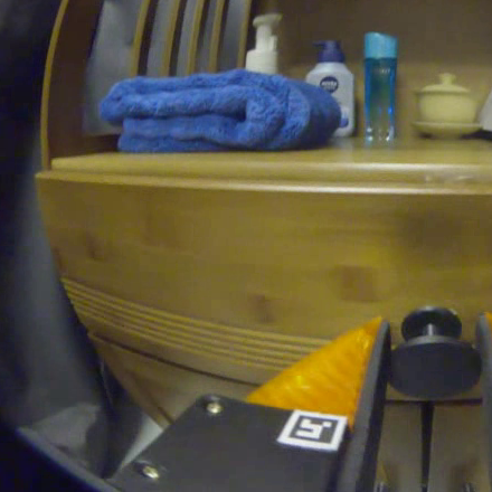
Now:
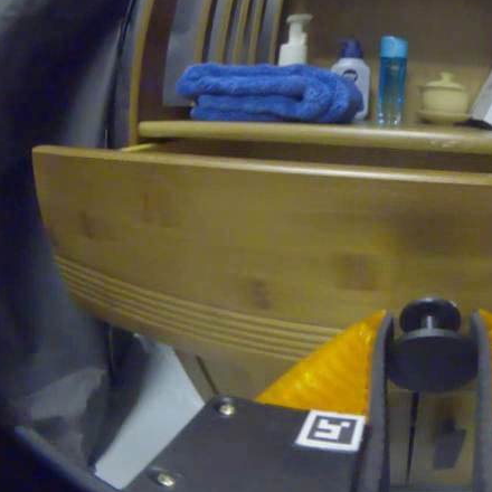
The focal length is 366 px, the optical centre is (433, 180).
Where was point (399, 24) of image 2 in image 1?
[386, 19]
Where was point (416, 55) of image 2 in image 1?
[408, 54]
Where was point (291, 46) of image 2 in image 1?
[258, 52]
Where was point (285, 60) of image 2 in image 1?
[252, 70]
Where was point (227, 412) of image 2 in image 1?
on the gripper
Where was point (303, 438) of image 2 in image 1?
on the gripper
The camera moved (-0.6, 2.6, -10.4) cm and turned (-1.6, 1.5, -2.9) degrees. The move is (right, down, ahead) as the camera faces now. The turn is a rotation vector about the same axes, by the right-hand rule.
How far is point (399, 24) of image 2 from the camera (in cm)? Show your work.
Same point in image 1: (386, 19)
Lens distortion: too large to triangulate
Estimated depth ≈ 57.9 cm
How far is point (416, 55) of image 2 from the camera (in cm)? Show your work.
Same point in image 1: (408, 54)
Lens distortion: too large to triangulate
Estimated depth ≈ 58.9 cm
